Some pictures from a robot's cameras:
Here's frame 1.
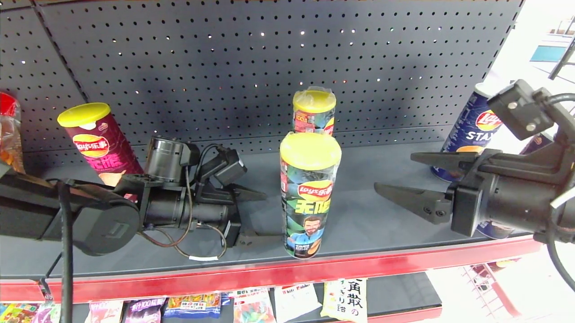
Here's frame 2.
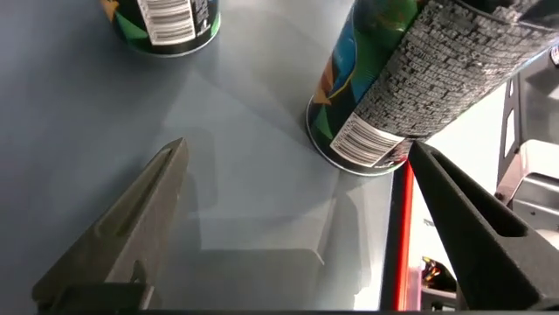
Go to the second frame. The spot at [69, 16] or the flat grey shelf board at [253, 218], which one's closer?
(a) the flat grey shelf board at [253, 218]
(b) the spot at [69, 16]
a
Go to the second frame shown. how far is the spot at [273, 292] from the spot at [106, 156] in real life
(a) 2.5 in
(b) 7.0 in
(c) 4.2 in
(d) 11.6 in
c
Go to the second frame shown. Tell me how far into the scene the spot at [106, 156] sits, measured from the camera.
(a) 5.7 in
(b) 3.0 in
a
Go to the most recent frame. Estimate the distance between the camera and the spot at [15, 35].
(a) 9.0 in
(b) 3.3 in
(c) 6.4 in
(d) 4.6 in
c
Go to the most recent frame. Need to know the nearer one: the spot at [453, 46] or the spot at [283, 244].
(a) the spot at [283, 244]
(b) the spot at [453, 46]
b
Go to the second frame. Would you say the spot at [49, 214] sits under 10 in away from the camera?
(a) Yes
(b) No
a
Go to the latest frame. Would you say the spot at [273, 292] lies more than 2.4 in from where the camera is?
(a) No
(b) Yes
b
